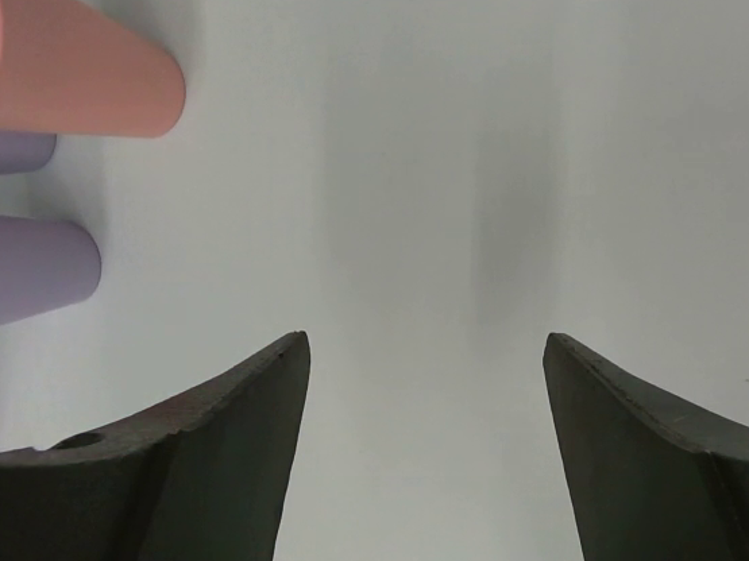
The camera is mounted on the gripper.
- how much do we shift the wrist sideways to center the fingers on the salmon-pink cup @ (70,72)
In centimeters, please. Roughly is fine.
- Left: 18cm
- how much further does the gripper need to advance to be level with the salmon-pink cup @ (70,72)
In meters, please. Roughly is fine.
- 0.16m
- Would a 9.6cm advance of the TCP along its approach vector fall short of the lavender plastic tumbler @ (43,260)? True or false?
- True
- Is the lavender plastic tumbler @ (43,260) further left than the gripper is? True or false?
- True
